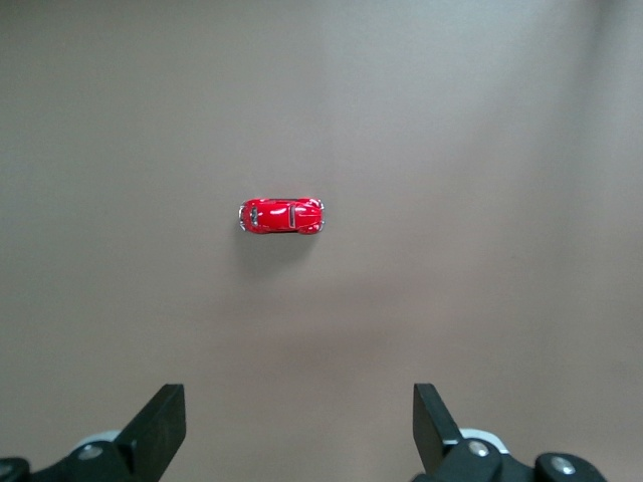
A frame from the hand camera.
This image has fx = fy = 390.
(1) How far are the red beetle toy at (x=282, y=215) and the spot at (x=457, y=279) from each other? Give it in inches.
Solution: 10.3 in.
(2) Need the farther of the spot at (x=592, y=455) and the red beetle toy at (x=282, y=215) from the camera.
Solution: The spot at (x=592, y=455).
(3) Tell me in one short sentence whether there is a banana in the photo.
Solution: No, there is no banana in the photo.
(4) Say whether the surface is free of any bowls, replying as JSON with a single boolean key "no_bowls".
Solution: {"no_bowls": true}
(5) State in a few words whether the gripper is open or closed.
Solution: The gripper is open.
(6) I want to know how far the spot at (x=157, y=177) is from the camera. Give it in inches.
Solution: 20.6 in.
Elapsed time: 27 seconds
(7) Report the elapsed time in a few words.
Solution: 27 seconds
(8) What's the as-the-crow-flies distance from the spot at (x=157, y=177) to the spot at (x=165, y=71)? Give it in inches.
Solution: 5.4 in.
